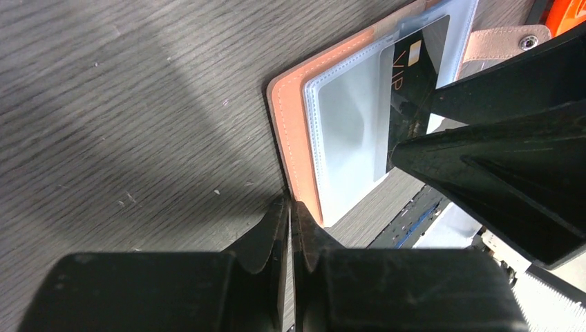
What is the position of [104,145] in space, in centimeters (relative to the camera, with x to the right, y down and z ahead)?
(-5.3, -0.6, 8.3)

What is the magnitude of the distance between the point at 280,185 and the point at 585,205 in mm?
120

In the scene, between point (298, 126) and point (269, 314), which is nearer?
point (269, 314)

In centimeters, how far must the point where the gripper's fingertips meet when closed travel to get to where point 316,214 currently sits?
2.5

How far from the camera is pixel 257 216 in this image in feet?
0.47

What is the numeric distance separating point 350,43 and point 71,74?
3.81 inches

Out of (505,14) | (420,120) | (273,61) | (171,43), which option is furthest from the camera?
(505,14)

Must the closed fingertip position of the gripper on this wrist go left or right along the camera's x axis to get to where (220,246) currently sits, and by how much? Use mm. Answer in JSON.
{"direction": "left", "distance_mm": 30}

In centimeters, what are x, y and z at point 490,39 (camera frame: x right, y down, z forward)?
(13.7, -8.8, 20.5)

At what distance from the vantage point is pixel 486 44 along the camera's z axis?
0.679 feet

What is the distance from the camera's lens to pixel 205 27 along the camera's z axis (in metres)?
0.09

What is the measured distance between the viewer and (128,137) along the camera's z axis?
86 millimetres

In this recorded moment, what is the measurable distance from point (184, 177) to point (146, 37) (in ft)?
0.15

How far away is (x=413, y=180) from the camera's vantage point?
27.1cm

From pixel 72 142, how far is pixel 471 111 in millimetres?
193

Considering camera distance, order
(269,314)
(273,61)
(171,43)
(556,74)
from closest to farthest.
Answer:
(269,314) → (171,43) → (273,61) → (556,74)

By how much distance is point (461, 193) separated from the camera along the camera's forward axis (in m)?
0.14

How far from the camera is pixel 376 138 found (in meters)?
0.17

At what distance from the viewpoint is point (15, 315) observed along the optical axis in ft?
0.29

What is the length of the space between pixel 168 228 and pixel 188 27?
0.07m

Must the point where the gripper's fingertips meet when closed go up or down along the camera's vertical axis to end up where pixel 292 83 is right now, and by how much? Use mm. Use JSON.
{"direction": "up", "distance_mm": 50}

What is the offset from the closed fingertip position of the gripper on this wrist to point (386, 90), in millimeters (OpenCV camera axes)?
(51, -57, 2)

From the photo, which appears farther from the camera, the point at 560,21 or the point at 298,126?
the point at 560,21

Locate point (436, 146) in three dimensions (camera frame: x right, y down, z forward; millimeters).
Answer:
(65, -9, 134)

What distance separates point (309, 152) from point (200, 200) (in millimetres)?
53

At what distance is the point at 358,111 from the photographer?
0.14 meters

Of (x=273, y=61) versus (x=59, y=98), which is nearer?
(x=59, y=98)
